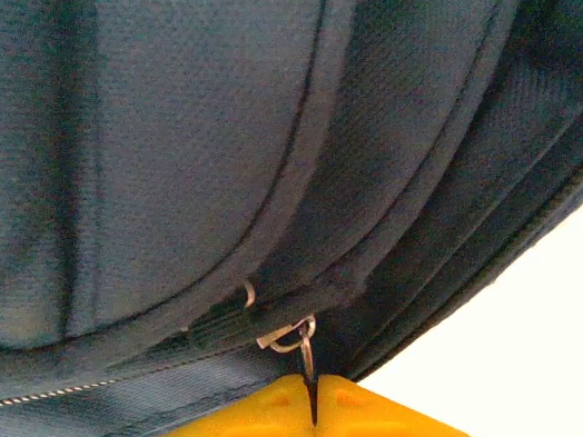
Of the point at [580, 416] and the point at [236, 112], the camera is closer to the point at [236, 112].
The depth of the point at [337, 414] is 0.07 m.
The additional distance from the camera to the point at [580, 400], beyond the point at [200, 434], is 0.08 m.
